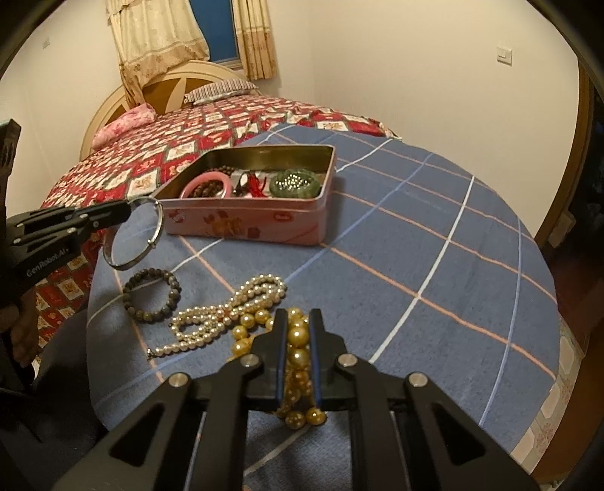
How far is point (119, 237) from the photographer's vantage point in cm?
23.8

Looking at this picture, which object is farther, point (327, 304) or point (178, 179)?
point (178, 179)

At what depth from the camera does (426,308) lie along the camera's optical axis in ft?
0.511

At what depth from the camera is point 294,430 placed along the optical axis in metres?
0.103

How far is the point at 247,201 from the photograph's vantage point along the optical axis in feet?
0.652

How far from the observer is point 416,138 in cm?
123.9

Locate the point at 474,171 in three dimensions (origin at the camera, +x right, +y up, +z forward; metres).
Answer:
(1.020, 0.488, 0.947)

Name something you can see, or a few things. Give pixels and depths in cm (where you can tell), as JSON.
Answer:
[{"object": "tin", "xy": [245, 223], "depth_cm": 21.6}, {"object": "tabletop", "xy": [434, 242], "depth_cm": 20.5}, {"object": "gold bead strand", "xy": [298, 355]}]

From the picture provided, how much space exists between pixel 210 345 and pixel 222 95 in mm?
2026

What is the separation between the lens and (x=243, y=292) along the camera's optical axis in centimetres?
17.7

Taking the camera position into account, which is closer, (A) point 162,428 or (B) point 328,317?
(A) point 162,428

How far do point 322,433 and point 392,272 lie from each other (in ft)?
0.453

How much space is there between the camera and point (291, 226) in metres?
0.205

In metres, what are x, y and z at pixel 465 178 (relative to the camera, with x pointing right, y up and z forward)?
(0.281, 0.130, 0.287)

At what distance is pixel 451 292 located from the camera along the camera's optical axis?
161 millimetres

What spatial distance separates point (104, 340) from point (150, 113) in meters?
1.988

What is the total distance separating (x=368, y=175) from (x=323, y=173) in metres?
0.067

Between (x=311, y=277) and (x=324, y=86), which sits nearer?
(x=311, y=277)
